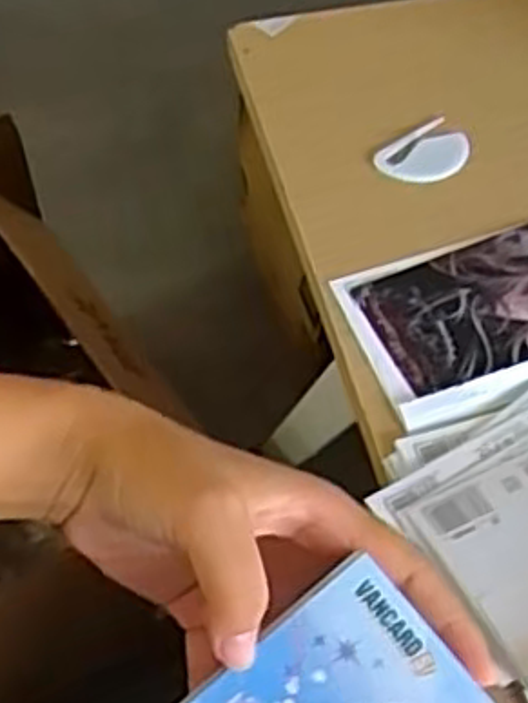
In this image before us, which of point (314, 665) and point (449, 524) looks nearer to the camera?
point (314, 665)

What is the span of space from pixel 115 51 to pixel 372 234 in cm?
154.5

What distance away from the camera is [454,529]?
1.859 feet

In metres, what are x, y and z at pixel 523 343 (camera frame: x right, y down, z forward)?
(0.166, -0.005, 0.654)

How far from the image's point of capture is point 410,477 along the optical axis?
1.947 feet

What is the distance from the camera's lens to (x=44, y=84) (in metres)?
2.100

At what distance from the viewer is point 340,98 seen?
2.527 feet

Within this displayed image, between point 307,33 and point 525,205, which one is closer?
point 525,205

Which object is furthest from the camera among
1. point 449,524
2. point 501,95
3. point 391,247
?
point 501,95

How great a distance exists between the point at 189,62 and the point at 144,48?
0.095 m

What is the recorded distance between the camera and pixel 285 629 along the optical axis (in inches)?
12.00

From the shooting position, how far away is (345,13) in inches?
32.32

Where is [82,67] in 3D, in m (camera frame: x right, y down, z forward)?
(-0.366, -0.573, 2.104)

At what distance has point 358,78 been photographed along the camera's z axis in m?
0.779

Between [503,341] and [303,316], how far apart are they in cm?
75.7

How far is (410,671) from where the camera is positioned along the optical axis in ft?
0.989

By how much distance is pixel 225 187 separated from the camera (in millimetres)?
1935

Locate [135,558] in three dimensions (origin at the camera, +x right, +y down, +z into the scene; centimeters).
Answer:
(-4.3, 6.9, 34.2)

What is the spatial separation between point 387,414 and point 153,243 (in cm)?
120.8

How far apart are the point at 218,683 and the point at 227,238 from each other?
1388 millimetres

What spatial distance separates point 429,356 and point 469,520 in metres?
0.122

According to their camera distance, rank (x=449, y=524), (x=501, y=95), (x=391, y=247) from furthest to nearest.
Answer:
(x=501, y=95)
(x=391, y=247)
(x=449, y=524)
